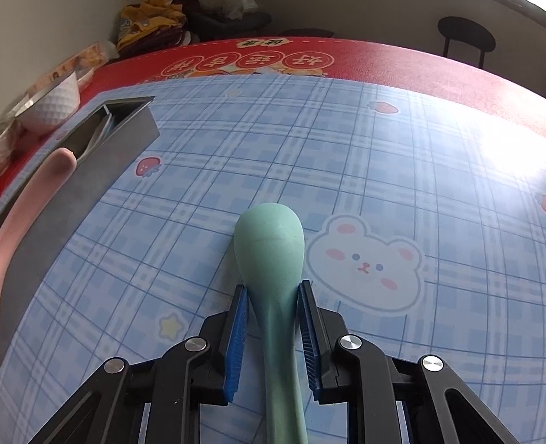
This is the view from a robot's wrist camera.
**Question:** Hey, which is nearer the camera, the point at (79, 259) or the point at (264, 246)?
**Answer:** The nearer one is the point at (264, 246).

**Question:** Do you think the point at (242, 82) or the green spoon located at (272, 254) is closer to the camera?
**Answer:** The nearer one is the green spoon located at (272, 254).

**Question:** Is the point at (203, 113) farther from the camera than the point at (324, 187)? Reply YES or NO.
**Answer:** YES

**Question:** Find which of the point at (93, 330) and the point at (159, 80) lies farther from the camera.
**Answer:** The point at (159, 80) lies farther out.

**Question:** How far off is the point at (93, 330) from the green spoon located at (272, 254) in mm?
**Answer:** Looks like 119 millimetres.

